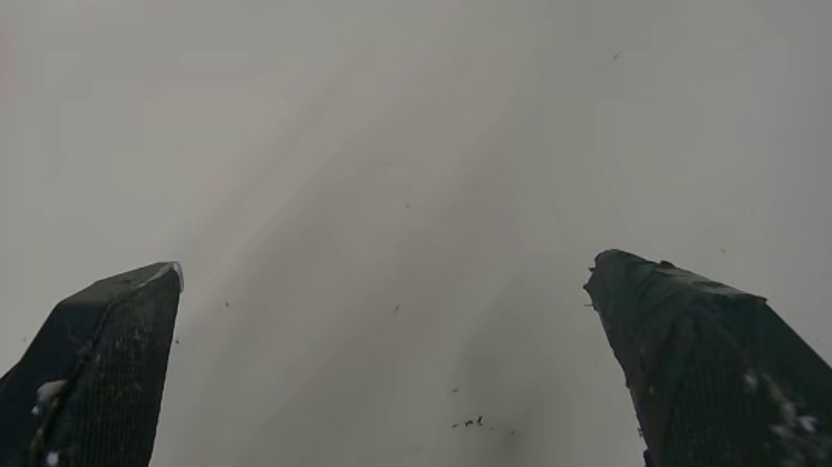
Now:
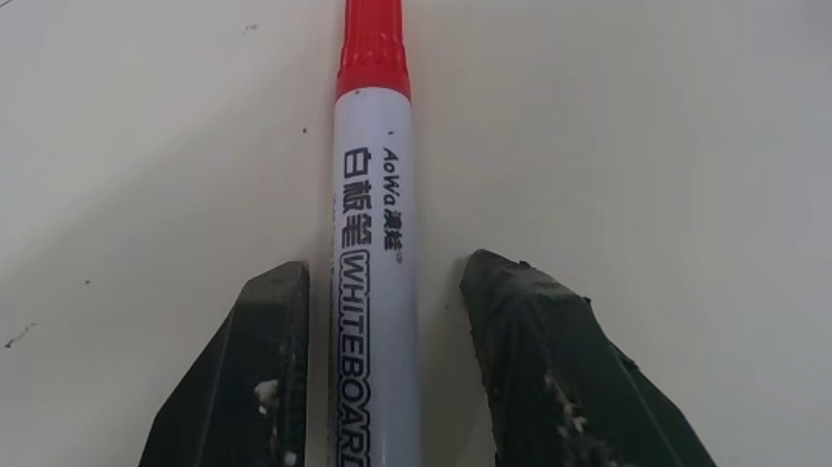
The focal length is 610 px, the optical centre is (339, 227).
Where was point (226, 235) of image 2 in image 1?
out of view
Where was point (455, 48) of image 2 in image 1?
[15, 48]
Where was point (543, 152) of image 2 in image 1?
[56, 94]
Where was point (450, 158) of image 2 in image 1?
[5, 109]
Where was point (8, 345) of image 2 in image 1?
out of view
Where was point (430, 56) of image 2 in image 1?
[1, 55]
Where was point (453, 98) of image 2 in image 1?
[11, 76]
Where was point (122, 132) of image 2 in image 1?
out of view
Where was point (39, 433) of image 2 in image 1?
out of view
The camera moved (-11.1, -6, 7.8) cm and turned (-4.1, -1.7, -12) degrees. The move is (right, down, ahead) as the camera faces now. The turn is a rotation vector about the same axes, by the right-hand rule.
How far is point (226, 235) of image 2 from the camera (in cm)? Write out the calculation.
Match in image 1: out of view, so can't triangulate
Depth ≈ 11.2 cm
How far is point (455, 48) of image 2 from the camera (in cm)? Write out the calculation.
Match in image 1: (15, 48)
Lens distortion: small
With the camera's turn undone = (15, 48) rotated by (4.1, 1.7, 12) degrees = (78, -60)
Shift in x = 78 − 455 = -377 px
Pixels from centre = 78 − 339 = -261 px
Depth = (focal length × move right − pixels from centre × move ahead) / shift = (610 × (-11.1) − (-261) × 7.8) / (-377) = (-6771 − (-2035.8)) / (-377) = -4735.2 / (-377) = 12.6 cm
